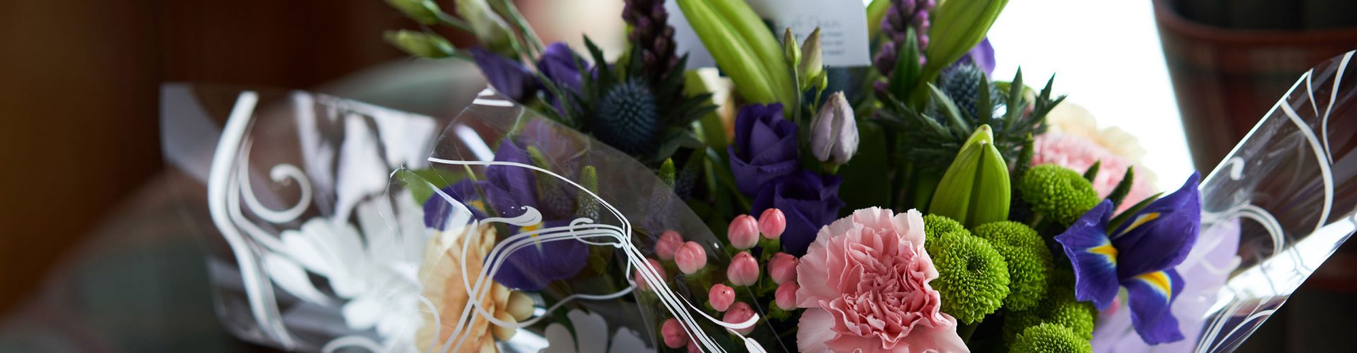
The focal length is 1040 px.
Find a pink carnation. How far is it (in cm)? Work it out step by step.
Pixel: (1085, 159)
Edge pixels: (1035, 139), (1153, 192)
Apparent span = √((1153 − 1035)² + (192 − 139)²) = 129 px
True span ≈ 6.6 cm
Distance = focal length × true span ÷ apparent span = 1040 × 6.6 ÷ 129 = 53.2 cm
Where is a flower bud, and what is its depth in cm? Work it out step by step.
Pixel: (974, 183)
Edge pixels: (964, 224), (988, 125)
Apparent span = √((988 − 964)² + (224 − 125)²) = 102 px
True span ≈ 4.2 cm
Distance = focal length × true span ÷ apparent span = 1040 × 4.2 ÷ 102 = 42.8 cm
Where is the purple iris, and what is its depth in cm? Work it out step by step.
Pixel: (1137, 258)
Edge pixels: (1103, 308), (1193, 173)
Apparent span = √((1193 − 1103)² + (308 − 173)²) = 162 px
True span ≈ 6.7 cm
Distance = focal length × true span ÷ apparent span = 1040 × 6.7 ÷ 162 = 43.0 cm
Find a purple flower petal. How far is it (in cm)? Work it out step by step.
Pixel: (1093, 257)
Edge pixels: (1088, 211), (1098, 308)
Apparent span = √((1098 − 1088)² + (308 − 211)²) = 98 px
True span ≈ 4.0 cm
Distance = focal length × true span ÷ apparent span = 1040 × 4.0 ÷ 98 = 42.4 cm
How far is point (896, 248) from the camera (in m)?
0.390
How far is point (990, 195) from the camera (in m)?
0.432
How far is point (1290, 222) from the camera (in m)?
0.448
